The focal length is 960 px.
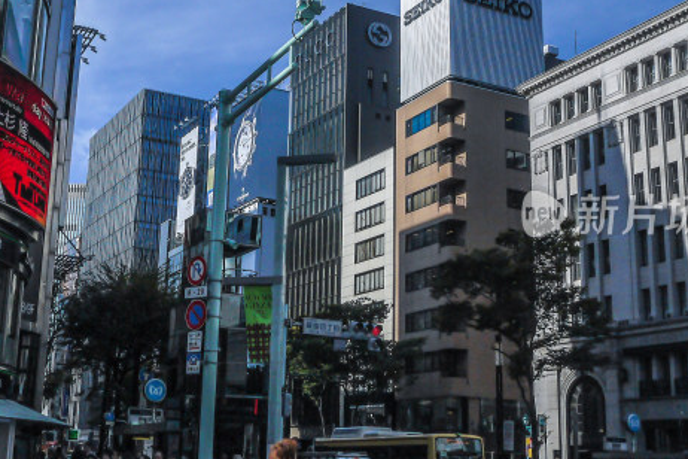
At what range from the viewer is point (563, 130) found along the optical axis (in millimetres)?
66909

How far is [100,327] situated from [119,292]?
209 cm

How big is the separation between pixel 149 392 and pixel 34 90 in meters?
11.9

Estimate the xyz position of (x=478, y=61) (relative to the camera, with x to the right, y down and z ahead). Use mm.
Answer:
(11059, -13862, 80626)

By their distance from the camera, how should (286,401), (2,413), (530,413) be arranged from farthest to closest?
1. (530,413)
2. (286,401)
3. (2,413)

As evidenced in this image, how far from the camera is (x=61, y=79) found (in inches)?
1980

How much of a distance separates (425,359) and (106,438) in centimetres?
3123

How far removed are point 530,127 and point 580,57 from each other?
643 centimetres

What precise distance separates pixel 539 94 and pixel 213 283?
180 ft

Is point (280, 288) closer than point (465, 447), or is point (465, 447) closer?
point (280, 288)

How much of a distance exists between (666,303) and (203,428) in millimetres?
44645

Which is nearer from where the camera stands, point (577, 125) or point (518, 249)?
point (518, 249)

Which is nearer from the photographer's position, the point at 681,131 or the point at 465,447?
the point at 465,447

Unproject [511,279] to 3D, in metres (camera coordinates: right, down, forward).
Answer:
(8.04, 2.40, 47.51)

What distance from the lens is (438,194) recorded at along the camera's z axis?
7532 centimetres

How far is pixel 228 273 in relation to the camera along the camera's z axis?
246 ft

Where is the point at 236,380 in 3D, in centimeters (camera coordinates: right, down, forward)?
(-530, 741, 4697)

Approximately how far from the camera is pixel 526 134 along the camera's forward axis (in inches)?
3072

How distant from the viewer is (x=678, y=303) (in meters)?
57.2

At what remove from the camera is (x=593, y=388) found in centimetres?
6166

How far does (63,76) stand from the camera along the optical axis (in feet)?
166

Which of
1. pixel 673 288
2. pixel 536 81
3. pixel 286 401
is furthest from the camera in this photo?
pixel 536 81

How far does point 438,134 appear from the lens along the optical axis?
75.9 m
